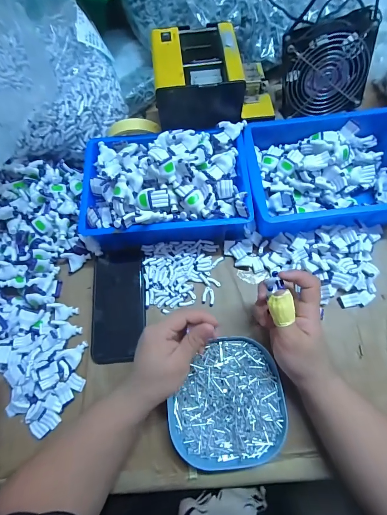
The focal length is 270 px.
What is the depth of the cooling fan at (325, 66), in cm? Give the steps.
Edges: (331, 0), (331, 113)
True size ≈ 17.5 cm
Apparent size = 113 - 0 = 113 px
Distance = focal length * true size / apparent size = 270 * 17.5 / 113 = 41.8 cm
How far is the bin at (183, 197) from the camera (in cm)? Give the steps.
Edges: (80, 200), (249, 181)
True size ≈ 25.0 cm
Apparent size = sqrt((249 - 80)^2 + (200 - 181)^2) = 170 px
Distance = focal length * true size / apparent size = 270 * 25.0 / 170 = 39.7 cm
